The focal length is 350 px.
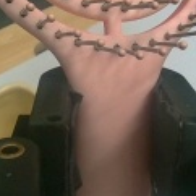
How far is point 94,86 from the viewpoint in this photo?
91mm

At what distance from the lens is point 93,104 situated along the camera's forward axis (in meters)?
0.09

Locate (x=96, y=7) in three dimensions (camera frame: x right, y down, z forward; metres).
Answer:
(-0.001, -0.022, 0.087)

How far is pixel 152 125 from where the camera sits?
0.10 meters

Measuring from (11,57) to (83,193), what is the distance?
15.74 inches

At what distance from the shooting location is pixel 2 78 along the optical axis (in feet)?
1.35

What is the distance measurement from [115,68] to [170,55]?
39.8 cm

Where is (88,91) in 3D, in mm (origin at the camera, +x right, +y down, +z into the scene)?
(-3, -2, 91)

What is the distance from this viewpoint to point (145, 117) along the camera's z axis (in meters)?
0.10

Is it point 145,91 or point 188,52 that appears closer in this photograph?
point 145,91

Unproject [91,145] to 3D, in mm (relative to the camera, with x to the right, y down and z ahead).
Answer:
(-2, 12, 93)

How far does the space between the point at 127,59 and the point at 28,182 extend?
43mm

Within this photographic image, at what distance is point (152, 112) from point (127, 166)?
0.052 feet

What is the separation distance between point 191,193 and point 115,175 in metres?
0.02

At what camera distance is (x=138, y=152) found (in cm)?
9.5

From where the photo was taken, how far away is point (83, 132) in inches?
3.65

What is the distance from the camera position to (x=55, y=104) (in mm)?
84

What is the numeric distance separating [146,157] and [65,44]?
37mm

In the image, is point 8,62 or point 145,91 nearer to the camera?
point 145,91

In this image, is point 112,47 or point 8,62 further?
point 8,62

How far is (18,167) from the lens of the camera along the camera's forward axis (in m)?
0.07
